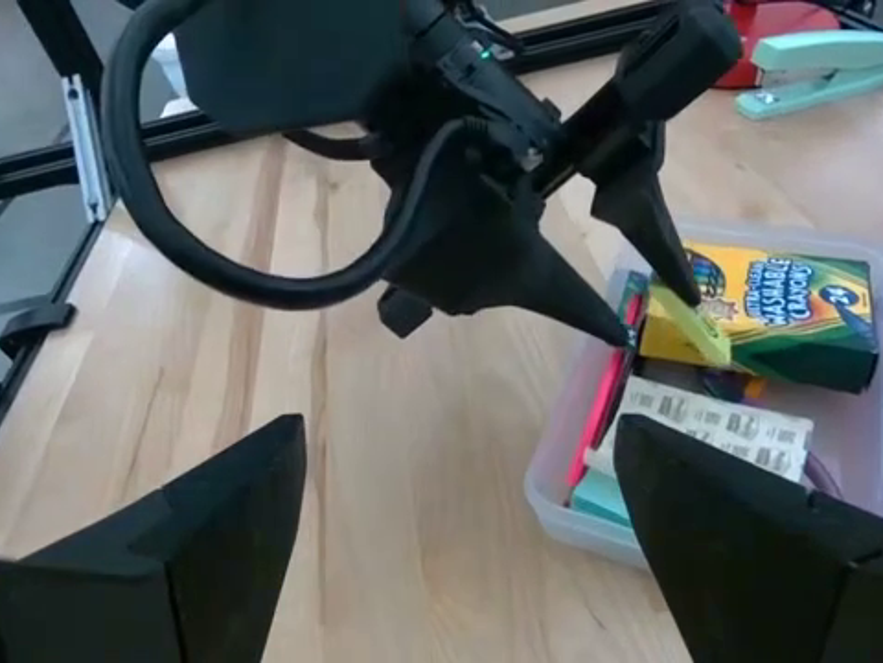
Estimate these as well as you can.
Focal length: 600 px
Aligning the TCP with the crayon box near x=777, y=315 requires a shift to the right.
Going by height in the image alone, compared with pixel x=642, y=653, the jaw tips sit higher.
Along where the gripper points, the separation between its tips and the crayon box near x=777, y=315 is 0.173 m.
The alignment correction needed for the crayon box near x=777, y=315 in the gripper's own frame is 0.169 m right and 0.035 m down.
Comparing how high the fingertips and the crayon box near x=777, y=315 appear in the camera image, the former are lower.
